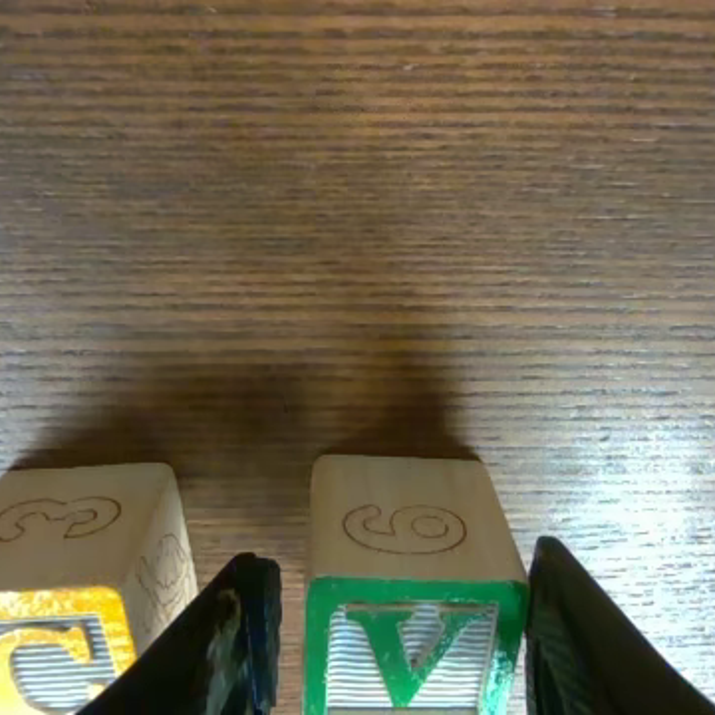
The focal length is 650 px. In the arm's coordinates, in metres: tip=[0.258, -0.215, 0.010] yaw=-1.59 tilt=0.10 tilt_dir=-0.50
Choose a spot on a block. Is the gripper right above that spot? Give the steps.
Block: pixel (416, 596)
Going straight down, the gripper lands at: (373, 586)
Gap right in the image ≈ 0.006 m
Gap up in the image ≈ 0.007 m
Image right, in the arm's axes = (cos(yaw), sin(yaw)) = (cos(-1.59), sin(-1.59)) = (-0.019, -1.000)
Image up, in the arm's axes = (-sin(yaw), cos(yaw)) = (1.000, -0.019)
Move = gap right × image right + gap up × image up = 0.006 × (-0.019, -1.000) + 0.007 × (1.000, -0.019) = (0.007, -0.006) m
Target = tip + move = (0.258, -0.215) + (0.007, -0.006) = (0.265, -0.221) m
Length of the move = √(0.007² + (-0.006)²) = 0.009 m
Lined up (within 0.02 m)? 0.009 < 0.02, so yes
